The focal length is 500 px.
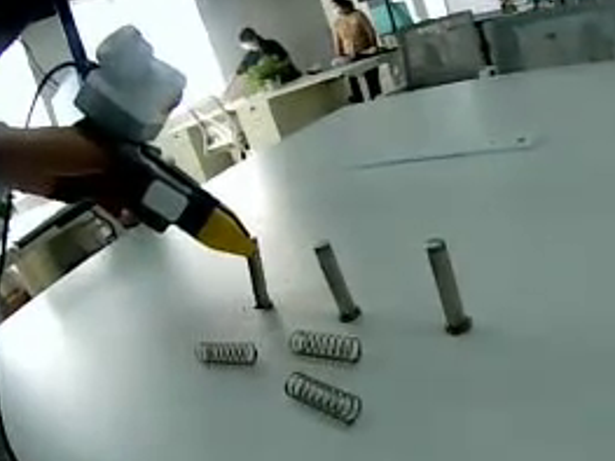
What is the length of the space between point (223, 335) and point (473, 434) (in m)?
0.236

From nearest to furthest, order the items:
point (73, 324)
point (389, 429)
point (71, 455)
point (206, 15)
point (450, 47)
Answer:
point (389, 429) → point (71, 455) → point (73, 324) → point (450, 47) → point (206, 15)

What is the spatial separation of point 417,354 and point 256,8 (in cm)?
586.5

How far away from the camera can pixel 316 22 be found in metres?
5.831

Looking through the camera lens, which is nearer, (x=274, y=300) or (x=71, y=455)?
(x=71, y=455)

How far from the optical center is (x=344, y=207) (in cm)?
57.0

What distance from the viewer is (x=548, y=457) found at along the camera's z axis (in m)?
0.178

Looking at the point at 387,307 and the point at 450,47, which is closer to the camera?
the point at 387,307

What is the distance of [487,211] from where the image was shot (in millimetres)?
422

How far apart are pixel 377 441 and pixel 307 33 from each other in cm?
607.6

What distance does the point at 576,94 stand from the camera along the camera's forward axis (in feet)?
2.310

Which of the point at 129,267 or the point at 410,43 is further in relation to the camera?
the point at 410,43

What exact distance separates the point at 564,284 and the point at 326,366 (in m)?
0.161

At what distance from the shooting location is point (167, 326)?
450 mm

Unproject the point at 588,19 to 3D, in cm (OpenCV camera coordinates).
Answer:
(62.5, -50.1, 93.9)

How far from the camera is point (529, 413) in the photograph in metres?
0.205

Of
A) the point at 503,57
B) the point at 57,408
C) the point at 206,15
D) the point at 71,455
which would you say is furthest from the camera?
the point at 206,15

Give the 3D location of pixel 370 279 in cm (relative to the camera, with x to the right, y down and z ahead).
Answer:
(5.0, 3.9, 38.9)

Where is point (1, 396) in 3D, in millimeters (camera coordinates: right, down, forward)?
(-342, 171, 448)

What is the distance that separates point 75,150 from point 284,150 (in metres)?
0.728

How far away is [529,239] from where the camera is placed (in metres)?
0.351

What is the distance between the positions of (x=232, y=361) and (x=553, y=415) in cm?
22.4

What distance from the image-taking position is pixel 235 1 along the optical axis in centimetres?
529.6
